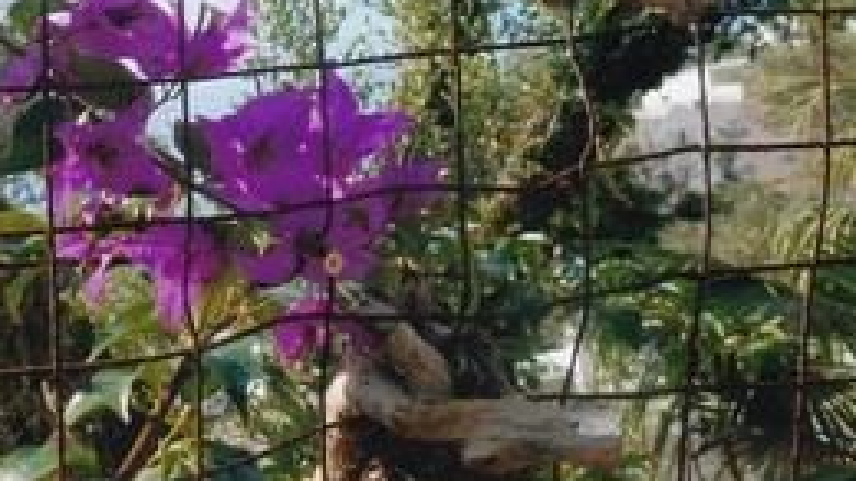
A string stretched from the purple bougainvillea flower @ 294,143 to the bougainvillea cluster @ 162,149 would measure 0.049 m.
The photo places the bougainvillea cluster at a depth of 1.063 m.
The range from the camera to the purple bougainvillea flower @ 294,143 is 1.066 m.
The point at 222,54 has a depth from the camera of 1.061 m.
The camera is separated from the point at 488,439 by 1.069 m.
